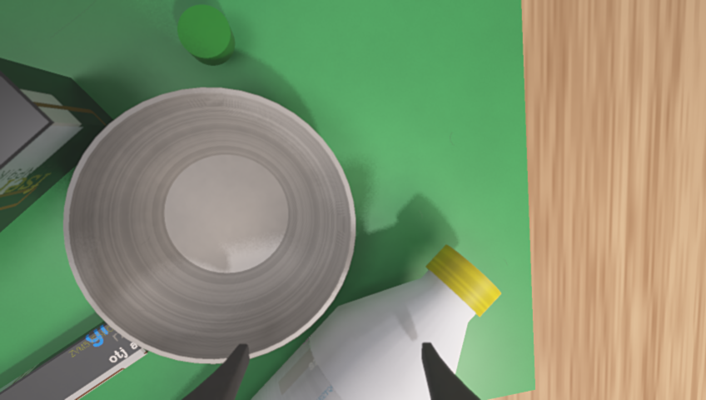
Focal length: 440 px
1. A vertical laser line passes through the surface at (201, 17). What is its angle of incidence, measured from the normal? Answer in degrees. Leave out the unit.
0
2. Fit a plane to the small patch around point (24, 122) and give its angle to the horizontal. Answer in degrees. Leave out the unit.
0
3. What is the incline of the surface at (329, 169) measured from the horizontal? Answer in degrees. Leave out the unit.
67
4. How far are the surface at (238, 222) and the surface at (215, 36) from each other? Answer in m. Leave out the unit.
0.08
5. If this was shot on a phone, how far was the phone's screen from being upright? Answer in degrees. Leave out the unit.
77
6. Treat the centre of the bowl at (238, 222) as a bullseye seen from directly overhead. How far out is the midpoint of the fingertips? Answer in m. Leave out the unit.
0.06
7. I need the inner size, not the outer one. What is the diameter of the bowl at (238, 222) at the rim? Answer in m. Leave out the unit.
0.10
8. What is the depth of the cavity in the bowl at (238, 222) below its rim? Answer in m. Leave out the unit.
0.03
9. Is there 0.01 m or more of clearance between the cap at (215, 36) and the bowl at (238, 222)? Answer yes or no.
yes
